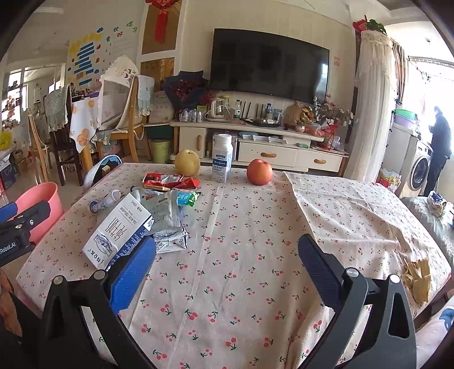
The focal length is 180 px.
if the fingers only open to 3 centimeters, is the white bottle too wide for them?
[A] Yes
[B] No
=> A
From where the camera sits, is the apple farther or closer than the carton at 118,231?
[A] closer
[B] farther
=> B
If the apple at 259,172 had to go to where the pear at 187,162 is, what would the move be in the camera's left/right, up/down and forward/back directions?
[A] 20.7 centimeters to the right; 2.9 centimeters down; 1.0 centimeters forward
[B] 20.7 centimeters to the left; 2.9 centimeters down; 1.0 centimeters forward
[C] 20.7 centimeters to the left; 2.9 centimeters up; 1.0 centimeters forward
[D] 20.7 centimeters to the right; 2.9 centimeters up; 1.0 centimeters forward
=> C
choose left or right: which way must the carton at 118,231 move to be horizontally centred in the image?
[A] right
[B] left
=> A
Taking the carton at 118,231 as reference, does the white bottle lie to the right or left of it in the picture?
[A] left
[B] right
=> B
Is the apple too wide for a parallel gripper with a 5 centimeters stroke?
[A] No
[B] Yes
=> B
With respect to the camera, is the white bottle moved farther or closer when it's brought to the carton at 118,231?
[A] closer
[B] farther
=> A
